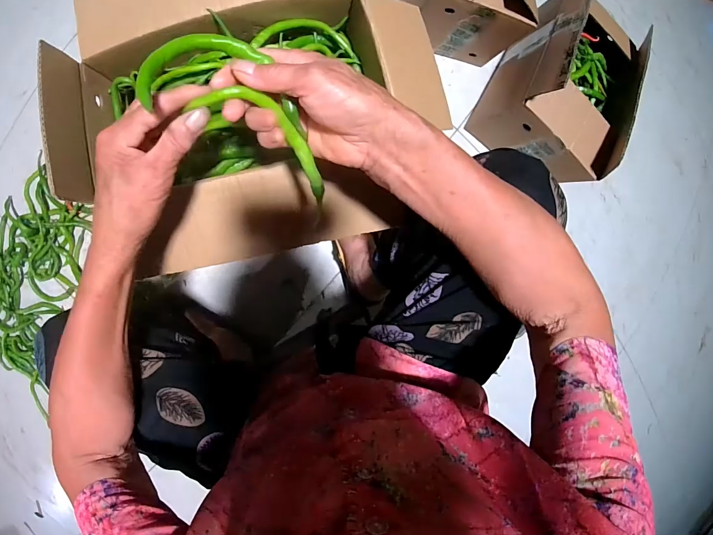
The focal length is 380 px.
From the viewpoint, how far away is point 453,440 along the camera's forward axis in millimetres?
307

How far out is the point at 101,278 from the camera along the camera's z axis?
0.23 m

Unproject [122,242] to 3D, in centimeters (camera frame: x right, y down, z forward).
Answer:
(-16.3, -1.6, 23.1)

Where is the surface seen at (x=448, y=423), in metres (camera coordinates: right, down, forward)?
(0.090, 0.142, 0.326)

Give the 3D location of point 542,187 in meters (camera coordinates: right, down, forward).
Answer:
(0.172, -0.068, 0.314)

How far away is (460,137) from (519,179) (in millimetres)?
482

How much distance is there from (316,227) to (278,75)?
20.9 centimetres

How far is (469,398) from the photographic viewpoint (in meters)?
0.43

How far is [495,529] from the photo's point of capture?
19.1 centimetres

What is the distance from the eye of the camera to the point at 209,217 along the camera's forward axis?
0.39m

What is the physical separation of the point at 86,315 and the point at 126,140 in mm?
134

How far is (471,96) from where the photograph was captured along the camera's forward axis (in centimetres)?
73.7

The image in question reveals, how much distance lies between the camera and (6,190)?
0.57 m

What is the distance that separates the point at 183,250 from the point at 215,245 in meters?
0.04

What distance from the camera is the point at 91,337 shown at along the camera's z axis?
0.765 ft

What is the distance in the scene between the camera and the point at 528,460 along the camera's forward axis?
232 mm

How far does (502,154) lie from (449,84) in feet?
1.67

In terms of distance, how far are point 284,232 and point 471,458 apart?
0.966ft
